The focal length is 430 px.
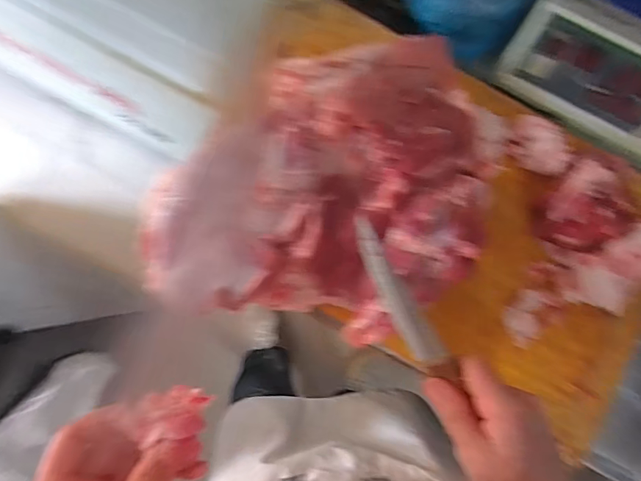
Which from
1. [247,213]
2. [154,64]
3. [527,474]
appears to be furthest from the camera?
[154,64]

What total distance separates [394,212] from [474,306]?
18.2 centimetres

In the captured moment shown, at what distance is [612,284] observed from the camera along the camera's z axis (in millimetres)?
505

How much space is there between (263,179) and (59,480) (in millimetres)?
299

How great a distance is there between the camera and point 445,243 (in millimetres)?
440

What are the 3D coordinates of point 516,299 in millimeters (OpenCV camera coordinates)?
(244, 74, 533)

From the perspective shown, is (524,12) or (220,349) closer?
(524,12)

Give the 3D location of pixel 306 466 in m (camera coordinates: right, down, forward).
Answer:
(-0.018, 0.301, 0.570)

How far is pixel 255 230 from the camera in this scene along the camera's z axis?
0.453 m

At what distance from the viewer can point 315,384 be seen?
1400 mm

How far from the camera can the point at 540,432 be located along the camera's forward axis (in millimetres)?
331

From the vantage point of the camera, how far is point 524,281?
533 mm

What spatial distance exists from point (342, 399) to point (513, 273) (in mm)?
458

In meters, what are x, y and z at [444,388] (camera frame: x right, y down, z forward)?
(0.106, 0.127, 0.368)

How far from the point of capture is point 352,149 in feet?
1.543

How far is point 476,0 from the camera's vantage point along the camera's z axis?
524 mm

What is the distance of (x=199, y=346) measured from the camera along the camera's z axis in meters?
1.360

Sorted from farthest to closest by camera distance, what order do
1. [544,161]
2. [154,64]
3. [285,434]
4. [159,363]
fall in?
[159,363] → [154,64] → [285,434] → [544,161]

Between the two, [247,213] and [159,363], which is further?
[159,363]

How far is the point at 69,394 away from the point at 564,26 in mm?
1000

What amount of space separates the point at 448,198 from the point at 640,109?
1.005 ft

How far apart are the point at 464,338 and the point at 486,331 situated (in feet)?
0.095

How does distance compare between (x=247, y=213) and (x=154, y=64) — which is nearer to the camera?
(x=247, y=213)
